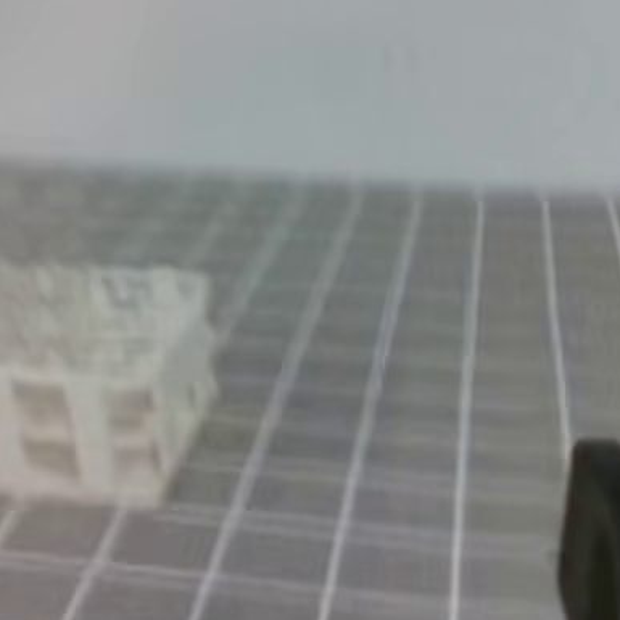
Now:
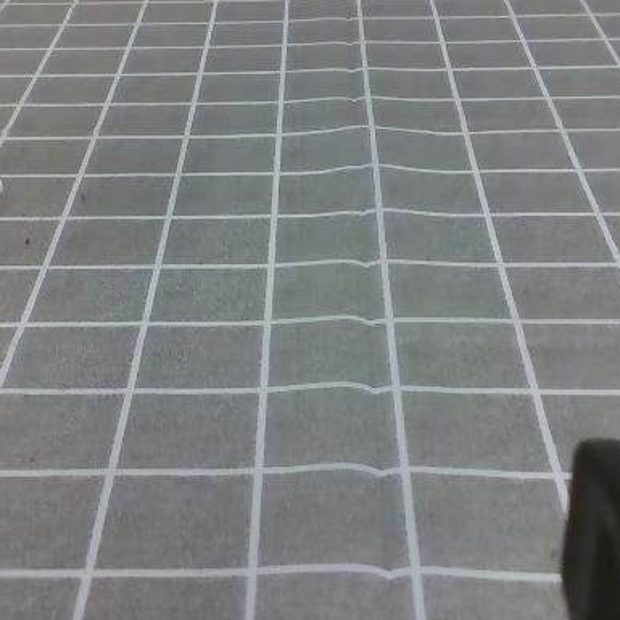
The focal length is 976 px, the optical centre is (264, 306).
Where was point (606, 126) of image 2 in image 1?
out of view
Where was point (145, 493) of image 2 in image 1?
out of view
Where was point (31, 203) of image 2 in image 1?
[238, 405]
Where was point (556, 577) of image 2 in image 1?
out of view
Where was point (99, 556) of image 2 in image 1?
out of view
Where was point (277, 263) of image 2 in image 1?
[462, 488]
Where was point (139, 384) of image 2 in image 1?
[331, 592]
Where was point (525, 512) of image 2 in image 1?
out of view
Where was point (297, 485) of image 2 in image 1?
out of view
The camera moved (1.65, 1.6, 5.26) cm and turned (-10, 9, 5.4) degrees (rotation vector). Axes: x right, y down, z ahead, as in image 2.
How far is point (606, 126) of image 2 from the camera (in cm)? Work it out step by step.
In image 1: out of view, so can't triangulate
Estimated depth ≈ 49.3 cm
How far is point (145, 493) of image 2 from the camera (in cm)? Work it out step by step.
In image 1: out of view, so can't triangulate
Estimated depth ≈ 30.9 cm
